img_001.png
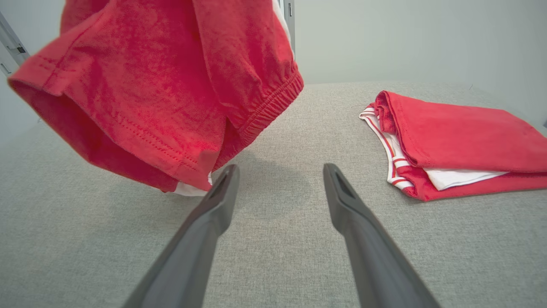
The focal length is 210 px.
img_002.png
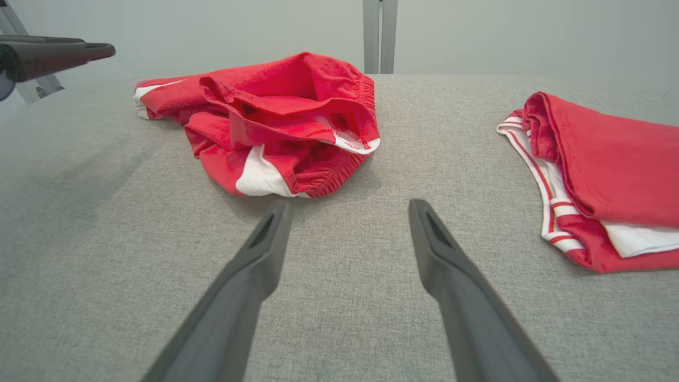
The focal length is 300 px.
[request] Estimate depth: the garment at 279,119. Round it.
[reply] 23 cm
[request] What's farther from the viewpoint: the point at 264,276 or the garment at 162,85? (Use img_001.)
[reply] The point at 264,276
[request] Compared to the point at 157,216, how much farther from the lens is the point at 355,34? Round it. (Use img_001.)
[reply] 44 cm
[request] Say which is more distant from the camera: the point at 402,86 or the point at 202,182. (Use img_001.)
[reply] The point at 402,86
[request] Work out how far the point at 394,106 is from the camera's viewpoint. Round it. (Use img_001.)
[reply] 29 cm
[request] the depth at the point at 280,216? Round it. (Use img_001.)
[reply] 22 cm
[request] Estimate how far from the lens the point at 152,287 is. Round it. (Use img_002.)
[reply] 21 cm
